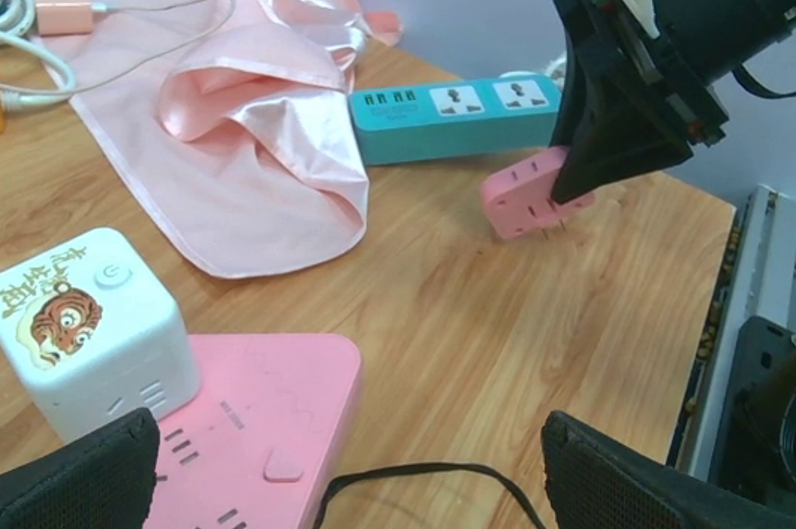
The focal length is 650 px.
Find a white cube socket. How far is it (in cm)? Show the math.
Position in the image: (80, 310)
Opposite edges: (20, 378), (170, 295)
Apparent span = √((170 − 20)² + (378 − 295)²) = 171 px
Real span ≈ 5.5 cm
Distance = focal length × real span ÷ apparent span = 650 × 5.5 ÷ 171 = 20.9 cm
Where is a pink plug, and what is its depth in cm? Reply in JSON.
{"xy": [521, 209], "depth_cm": 40.9}
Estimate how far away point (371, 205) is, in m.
0.44
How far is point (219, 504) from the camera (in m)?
0.24
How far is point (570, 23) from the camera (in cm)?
31.7
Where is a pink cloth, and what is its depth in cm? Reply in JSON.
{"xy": [220, 126], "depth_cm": 44.1}
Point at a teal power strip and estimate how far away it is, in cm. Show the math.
Position in the image: (442, 120)
Opposite edges: (453, 82), (461, 156)
Apparent span = √((461 − 453)² + (156 − 82)²) = 74 px
Real span ≈ 5.7 cm
Distance = focal length × real span ÷ apparent span = 650 × 5.7 ÷ 74 = 50.1 cm
